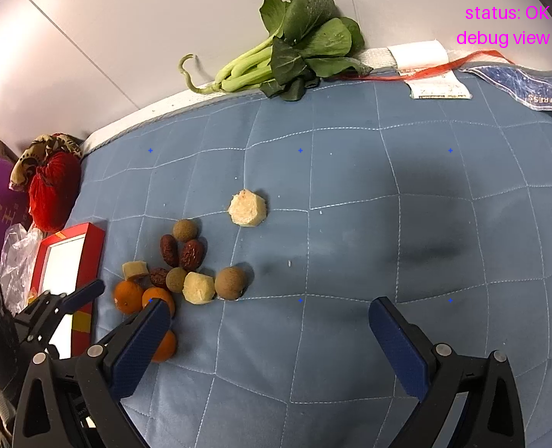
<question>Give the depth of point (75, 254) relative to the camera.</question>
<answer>The estimated depth of point (75, 254) from the camera is 27.2 cm.</answer>
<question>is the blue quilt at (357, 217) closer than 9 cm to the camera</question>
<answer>no</answer>
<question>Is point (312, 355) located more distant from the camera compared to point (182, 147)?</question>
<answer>no</answer>
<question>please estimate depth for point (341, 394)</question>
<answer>The distance from the camera to point (341, 394) comes out to 11.9 cm.</answer>
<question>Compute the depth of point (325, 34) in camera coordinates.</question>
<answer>In this image, the depth of point (325, 34) is roughly 18.1 cm.</answer>
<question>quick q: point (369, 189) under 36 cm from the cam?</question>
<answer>yes</answer>
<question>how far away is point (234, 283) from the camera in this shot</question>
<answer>Relative to the camera, point (234, 283) sits at a depth of 16.6 cm.</answer>
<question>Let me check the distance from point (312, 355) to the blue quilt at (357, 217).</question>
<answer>The Euclidean distance from point (312, 355) to the blue quilt at (357, 217) measures 10.1 cm.</answer>
